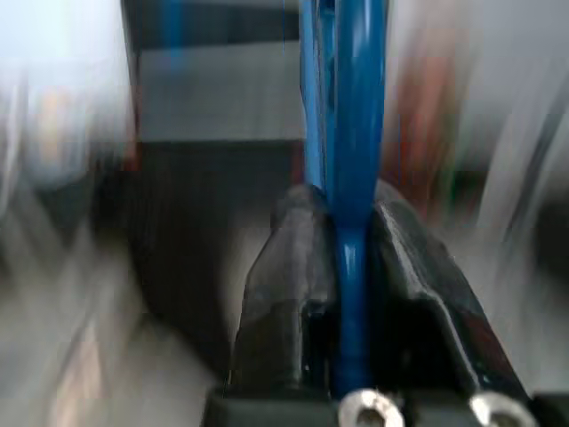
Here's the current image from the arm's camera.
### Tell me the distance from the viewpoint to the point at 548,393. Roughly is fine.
6 cm.

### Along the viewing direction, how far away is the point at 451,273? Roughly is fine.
6 cm.

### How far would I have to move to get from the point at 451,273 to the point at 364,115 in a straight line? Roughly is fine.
3 cm.

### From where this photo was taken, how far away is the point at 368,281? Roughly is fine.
7 cm.

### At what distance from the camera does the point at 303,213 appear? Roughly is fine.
7 cm.

